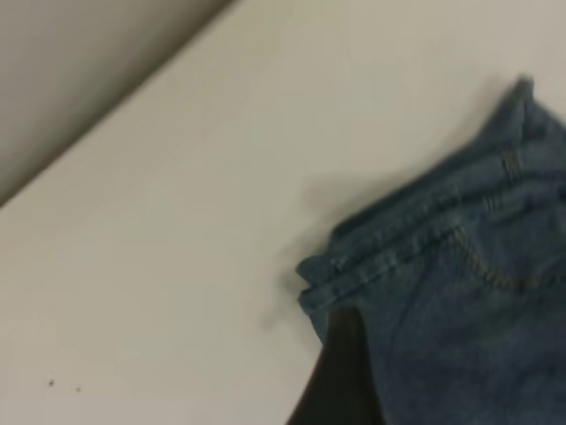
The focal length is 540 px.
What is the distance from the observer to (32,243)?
44.4cm

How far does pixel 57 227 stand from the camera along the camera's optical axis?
0.442 meters

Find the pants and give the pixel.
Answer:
(442, 292)

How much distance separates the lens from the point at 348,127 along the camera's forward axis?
1.364 ft

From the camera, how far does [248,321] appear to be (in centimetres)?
41.0

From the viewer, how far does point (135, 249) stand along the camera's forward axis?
16.91 inches

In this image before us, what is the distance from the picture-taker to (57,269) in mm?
438

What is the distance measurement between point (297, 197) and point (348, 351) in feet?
1.032

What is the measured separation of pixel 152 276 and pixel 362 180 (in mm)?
179

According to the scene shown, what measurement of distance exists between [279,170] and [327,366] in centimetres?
32.8

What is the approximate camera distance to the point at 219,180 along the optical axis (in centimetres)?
42.6

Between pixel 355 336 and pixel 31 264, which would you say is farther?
pixel 31 264

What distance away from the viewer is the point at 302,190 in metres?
0.415

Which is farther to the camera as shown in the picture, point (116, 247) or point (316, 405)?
point (116, 247)

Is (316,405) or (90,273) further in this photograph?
(90,273)

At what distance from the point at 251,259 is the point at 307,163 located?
86 millimetres

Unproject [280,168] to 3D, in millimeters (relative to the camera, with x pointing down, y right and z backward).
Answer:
(-39, -6, -420)

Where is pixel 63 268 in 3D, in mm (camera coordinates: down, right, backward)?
(40, -181, -437)
